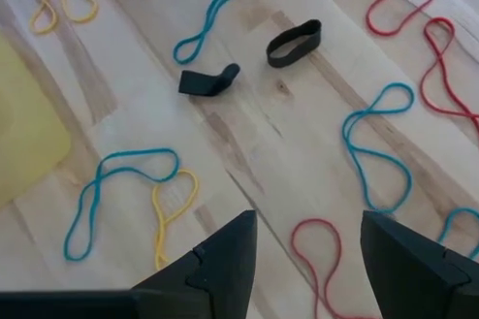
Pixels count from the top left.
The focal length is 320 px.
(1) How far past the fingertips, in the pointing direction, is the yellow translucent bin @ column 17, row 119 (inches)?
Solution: About 6.2 inches.
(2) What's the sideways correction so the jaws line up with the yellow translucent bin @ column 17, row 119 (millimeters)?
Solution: Left by 229 millimeters.
